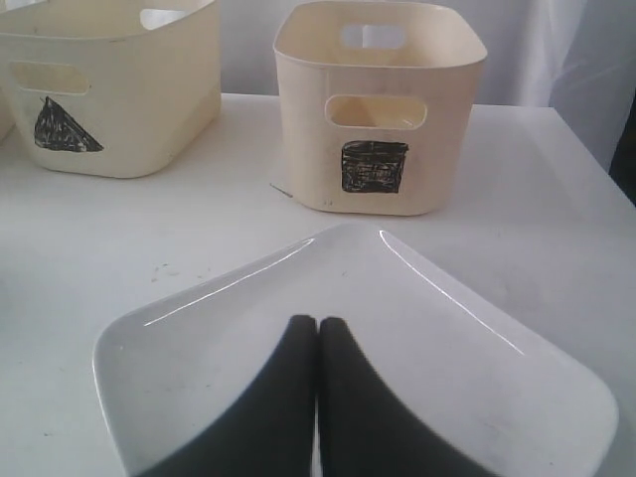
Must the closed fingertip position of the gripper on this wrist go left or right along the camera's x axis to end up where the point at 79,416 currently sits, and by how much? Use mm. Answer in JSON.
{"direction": "left", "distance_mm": 139}

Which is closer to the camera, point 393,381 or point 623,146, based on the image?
point 393,381

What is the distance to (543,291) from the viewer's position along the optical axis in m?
0.38

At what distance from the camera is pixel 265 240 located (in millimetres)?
433

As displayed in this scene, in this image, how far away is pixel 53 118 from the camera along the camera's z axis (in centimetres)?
48.1

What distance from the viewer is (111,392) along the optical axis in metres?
0.30

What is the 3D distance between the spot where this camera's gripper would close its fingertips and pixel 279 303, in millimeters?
251

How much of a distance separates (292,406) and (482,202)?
444mm

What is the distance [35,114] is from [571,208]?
0.53m

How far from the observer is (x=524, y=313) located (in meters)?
0.36

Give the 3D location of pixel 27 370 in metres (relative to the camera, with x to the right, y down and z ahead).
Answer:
(-0.188, 0.099, 0.321)

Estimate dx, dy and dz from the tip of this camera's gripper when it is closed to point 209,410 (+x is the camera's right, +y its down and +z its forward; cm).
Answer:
(-6.4, 8.4, 17.4)

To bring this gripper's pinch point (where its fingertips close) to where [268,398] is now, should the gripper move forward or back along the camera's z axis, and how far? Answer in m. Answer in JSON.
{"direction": "back", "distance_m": 0.041}

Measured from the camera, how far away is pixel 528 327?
13.70 inches

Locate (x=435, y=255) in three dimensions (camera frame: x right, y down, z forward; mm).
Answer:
(101, 33, 414)

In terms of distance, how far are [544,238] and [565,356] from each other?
0.14 metres

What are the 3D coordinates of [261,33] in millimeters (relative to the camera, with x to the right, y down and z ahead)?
(-83, -278, 744)

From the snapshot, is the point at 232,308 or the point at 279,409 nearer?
the point at 279,409

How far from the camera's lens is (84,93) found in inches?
17.68

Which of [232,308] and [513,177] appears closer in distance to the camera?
[232,308]

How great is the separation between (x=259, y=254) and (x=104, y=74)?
0.21m

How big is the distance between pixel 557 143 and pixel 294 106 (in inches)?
14.42

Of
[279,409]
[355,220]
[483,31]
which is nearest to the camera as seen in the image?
[279,409]

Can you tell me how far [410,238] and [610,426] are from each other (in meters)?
0.20

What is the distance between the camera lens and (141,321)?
344 millimetres

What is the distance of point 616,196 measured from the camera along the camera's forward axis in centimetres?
49.2

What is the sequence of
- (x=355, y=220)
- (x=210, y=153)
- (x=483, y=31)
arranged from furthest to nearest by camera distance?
(x=483, y=31) > (x=210, y=153) > (x=355, y=220)
